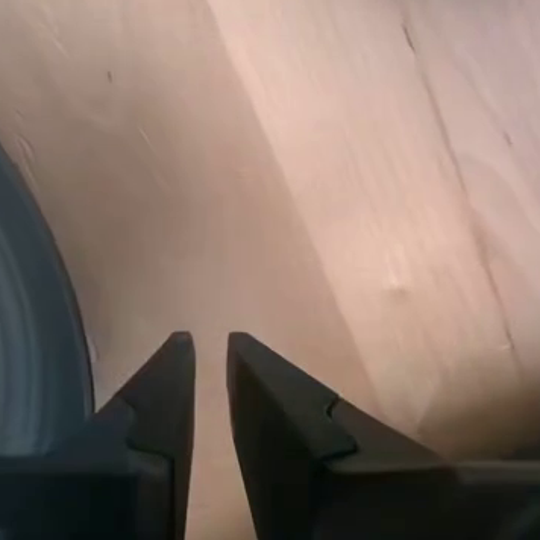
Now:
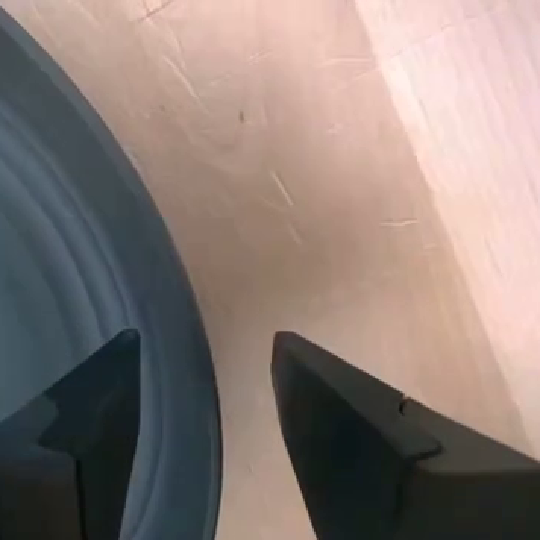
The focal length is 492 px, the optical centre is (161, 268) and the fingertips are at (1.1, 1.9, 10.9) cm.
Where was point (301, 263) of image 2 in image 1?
[166, 206]
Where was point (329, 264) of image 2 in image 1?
[189, 207]
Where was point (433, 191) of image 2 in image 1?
[271, 145]
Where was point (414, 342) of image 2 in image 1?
[263, 268]
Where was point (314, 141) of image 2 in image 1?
[172, 99]
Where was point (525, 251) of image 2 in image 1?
[343, 192]
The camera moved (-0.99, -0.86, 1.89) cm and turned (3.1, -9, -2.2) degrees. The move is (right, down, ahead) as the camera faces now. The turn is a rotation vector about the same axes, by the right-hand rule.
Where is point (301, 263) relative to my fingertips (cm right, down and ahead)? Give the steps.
Match in image 1: (166, 206)
Lens distortion: small
Corrected for the turn = (166, 206) rotated by (-3.1, 9, 2.2) degrees = (246, 234)
Shift in x = 246 − 301 = -55 px
Pixels from centre = 246 − 161 = 85 px
Depth = (focal length × move right − pixels from centre × move ahead) / shift = (492 × (-0.99) − 85 × 1.89) / (-55) = (-487.08 − 160.65) / (-55) = -647.73 / (-55) = 11.8 cm
Right of the camera = (x − centre x) × depth / focal length = (301 − 161) × 11.8 / 492 = 3.4 cm
Down from the camera = (y − centre y) × depth / focal length = (263 − 268) × 11.8 / 492 = -0.1 cm
Offset = (right, down, depth) − fingertips = (3.4, -0.1, 11.8) − (1.1, 1.9, 10.9) = (2.3, -2.0, 0.9) cm
Between the fingers? no
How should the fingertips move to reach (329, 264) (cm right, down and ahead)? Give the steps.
Match in image 1: (189, 207)
Lens distortion: small
Corrected for the turn = (189, 207) rotated by (-3.1, 9, 2.2) degrees = (269, 236)
Shift in x = 269 − 329 = -60 px
Pixels from centre = 269 − 161 = 108 px
Depth = (focal length × move right − pixels from centre × move ahead) / shift = (492 × (-0.99) − 108 × 1.89) / (-60) = (-487.08 − 204.12) / (-60) = -691.2 / (-60) = 11.5 cm
Right of the camera = (x − centre x) × depth / focal length = (329 − 161) × 11.5 / 492 = 3.9 cm
Down from the camera = (y − centre y) × depth / focal length = (264 − 268) × 11.5 / 492 = -0.1 cm
Offset = (right, down, depth) − fingertips = (3.9, -0.1, 11.5) − (1.1, 1.9, 10.9) = (2.8, -2.0, 0.6) cm
Between the fingers? maybe
